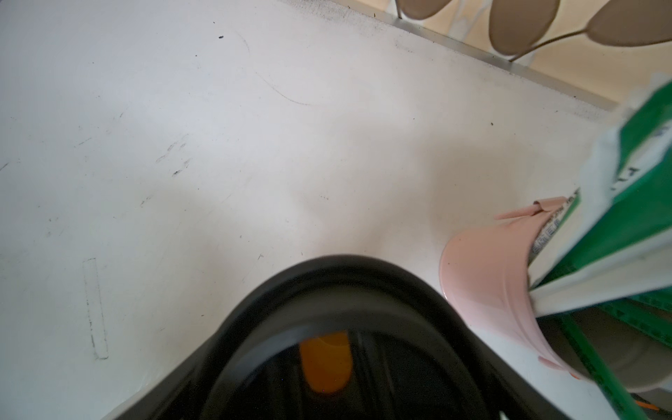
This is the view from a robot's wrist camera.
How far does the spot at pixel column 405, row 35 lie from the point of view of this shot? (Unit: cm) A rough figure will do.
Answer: The spot at pixel column 405, row 35 sits about 31cm away.
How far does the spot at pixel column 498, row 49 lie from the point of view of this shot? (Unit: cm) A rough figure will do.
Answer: The spot at pixel column 498, row 49 sits about 30cm away.
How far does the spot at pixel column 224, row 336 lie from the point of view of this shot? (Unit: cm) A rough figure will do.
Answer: The spot at pixel column 224, row 336 sits about 7cm away.
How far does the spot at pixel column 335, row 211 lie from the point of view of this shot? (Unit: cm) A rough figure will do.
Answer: The spot at pixel column 335, row 211 sits about 25cm away.
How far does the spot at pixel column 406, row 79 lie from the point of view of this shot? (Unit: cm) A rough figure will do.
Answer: The spot at pixel column 406, row 79 sits about 29cm away.
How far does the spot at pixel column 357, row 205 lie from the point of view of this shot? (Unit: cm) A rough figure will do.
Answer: The spot at pixel column 357, row 205 sits about 25cm away.
